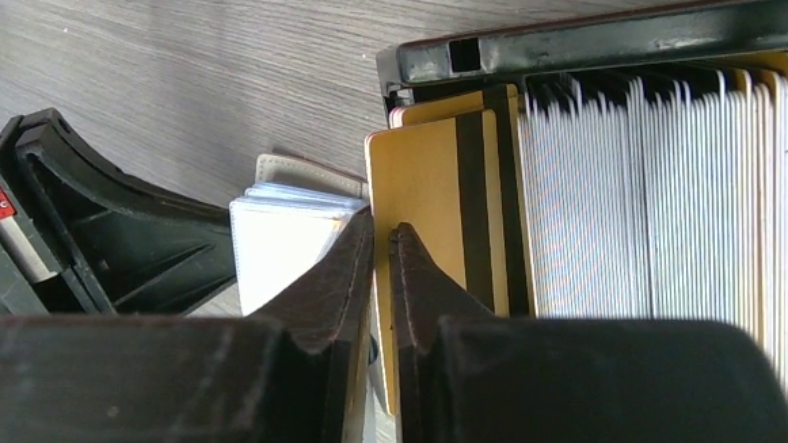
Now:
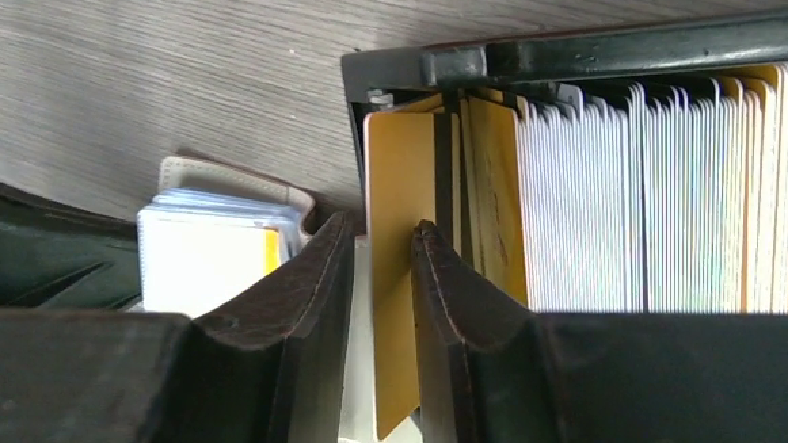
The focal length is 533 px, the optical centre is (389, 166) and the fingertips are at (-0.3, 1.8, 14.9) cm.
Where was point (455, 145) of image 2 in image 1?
[488, 141]
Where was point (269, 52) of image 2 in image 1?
[345, 57]
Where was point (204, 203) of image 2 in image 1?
[285, 196]
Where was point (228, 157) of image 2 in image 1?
[315, 155]
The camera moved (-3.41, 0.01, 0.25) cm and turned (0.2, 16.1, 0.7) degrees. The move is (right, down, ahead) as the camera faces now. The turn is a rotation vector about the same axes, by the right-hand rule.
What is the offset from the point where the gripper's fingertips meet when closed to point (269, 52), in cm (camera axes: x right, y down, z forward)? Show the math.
Match in image 1: (345, 57)
Lens distortion: small
Without the rotation = (345, 57) rotated by (-0.2, -16.1, -0.7) degrees = (185, 53)
Parallax in x = 185 - 269 = -84 px
Pixels from centre = 185 - 389 = -204 px
Depth = (focal length * move right - pixels from centre * move ahead) / parallax = (533 * (-3.41) - (-204) * 0.25) / (-84) = (-1817.53 - (-51)) / (-84) = -1766.53 / (-84) = 21.0 cm
Right of the camera = (x - centre x) * depth / focal length = (269 - 389) * 21.0 / 533 = -4.7 cm
Down from the camera = (y - centre y) * depth / focal length = (52 - 166) * 21.0 / 533 = -4.5 cm
From the fingertips = (right, down, depth) - fingertips = (-4.7, -4.5, 21.0) - (-0.3, 1.8, 14.9) = (-4.4, -6.3, 6.1) cm
Is that point where the fingertips would close? no
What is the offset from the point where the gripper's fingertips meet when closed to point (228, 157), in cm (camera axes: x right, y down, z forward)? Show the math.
Match in image 1: (315, 155)
Lens distortion: small
Without the rotation = (315, 155) rotated by (-0.2, -16.1, -0.7) degrees = (152, 158)
Parallax in x = 152 - 228 = -76 px
Pixels from centre = 152 - 389 = -237 px
Depth = (focal length * move right - pixels from centre * move ahead) / parallax = (533 * (-3.41) - (-237) * 0.25) / (-76) = (-1817.53 - (-59.25)) / (-76) = -1758.28 / (-76) = 23.1 cm
Right of the camera = (x - centre x) * depth / focal length = (228 - 389) * 23.1 / 533 = -7.0 cm
Down from the camera = (y - centre y) * depth / focal length = (157 - 166) * 23.1 / 533 = -0.4 cm
From the fingertips = (right, down, depth) - fingertips = (-7.0, -0.4, 23.1) - (-0.3, 1.8, 14.9) = (-6.7, -2.2, 8.2) cm
Is that point where the fingertips would close? no
